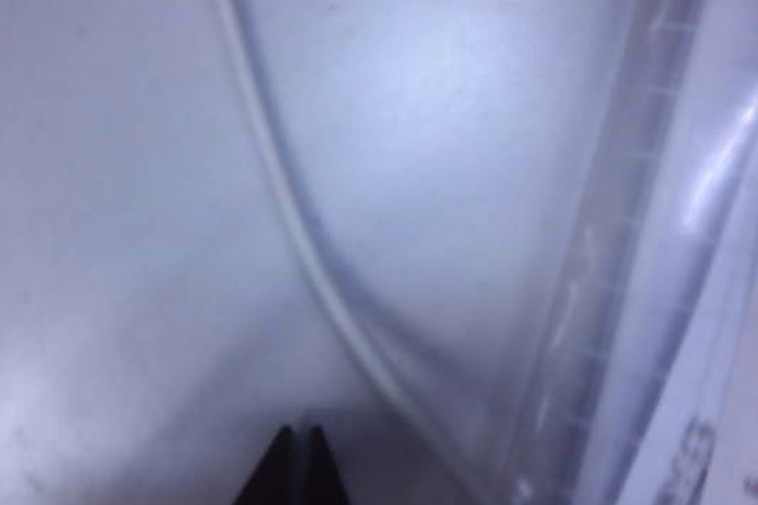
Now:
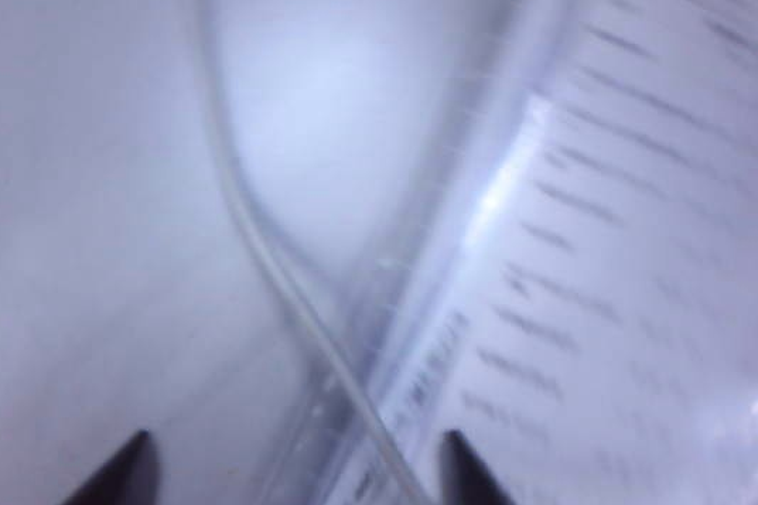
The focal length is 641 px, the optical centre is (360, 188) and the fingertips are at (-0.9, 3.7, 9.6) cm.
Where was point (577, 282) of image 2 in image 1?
out of view
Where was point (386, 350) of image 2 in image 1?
[583, 490]
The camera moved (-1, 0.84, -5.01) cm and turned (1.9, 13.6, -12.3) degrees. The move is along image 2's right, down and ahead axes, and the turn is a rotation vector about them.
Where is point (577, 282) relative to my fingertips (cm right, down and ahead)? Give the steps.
Match in image 1: out of view, so can't triangulate
Estimated depth ≈ 15.6 cm
Right of the camera = (x − centre x) × depth ÷ focal length = (577 − 360) × 15.6 ÷ 641 = 5.3 cm
Down from the camera = (y − centre y) × depth ÷ focal length = (282 − 188) × 15.6 ÷ 641 = 2.3 cm
Offset = (right, down, depth) − fingertips = (5.3, 2.3, 15.6) − (-0.9, 3.7, 9.6) = (6.2, -1.4, 6.0) cm
Between the fingers? no
